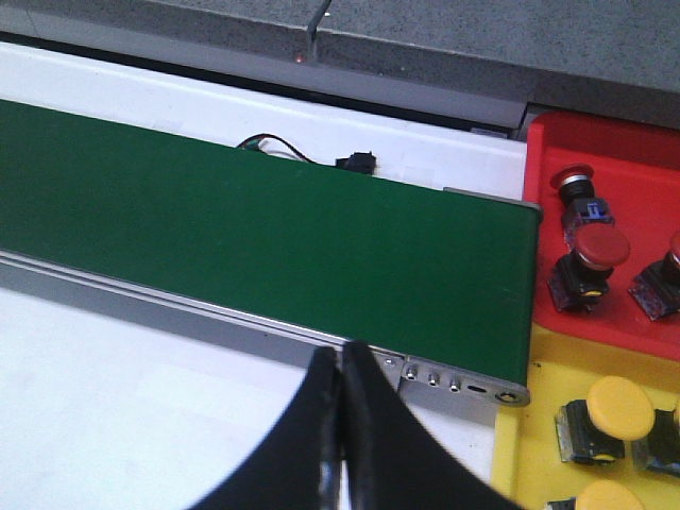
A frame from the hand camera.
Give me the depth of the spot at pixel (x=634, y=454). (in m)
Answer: About 0.365 meters.
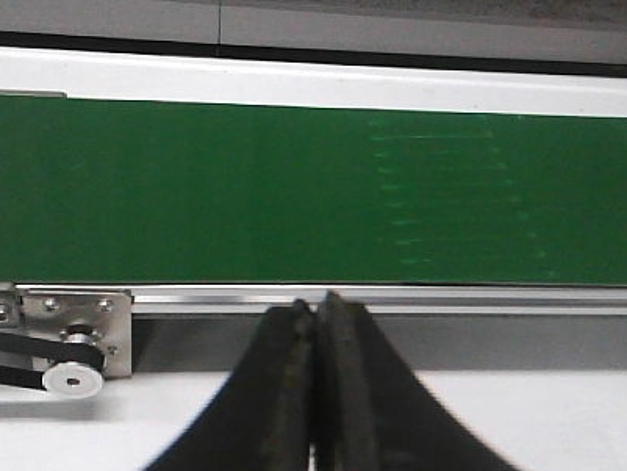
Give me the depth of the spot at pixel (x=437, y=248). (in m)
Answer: About 0.409 meters.
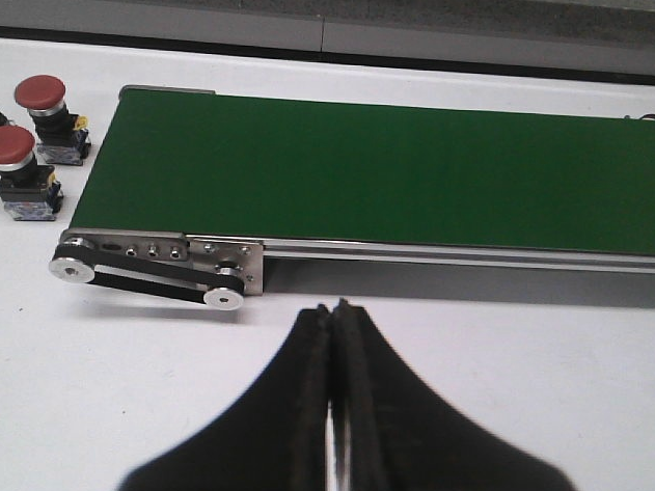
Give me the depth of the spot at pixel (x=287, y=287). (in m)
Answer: About 0.405 meters.
